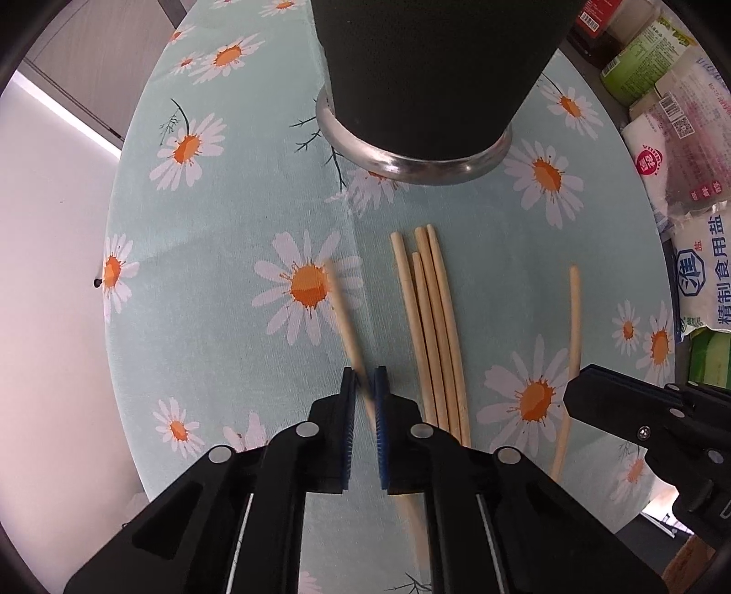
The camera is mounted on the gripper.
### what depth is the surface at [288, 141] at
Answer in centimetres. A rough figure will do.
14 centimetres, roughly.

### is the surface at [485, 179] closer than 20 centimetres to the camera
yes

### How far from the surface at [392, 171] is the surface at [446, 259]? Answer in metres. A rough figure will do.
approx 0.05 metres

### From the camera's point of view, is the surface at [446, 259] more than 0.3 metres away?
no

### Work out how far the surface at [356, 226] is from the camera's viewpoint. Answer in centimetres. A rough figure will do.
Estimated at 13 centimetres.

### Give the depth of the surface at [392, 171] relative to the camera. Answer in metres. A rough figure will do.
Close to 0.13 metres.

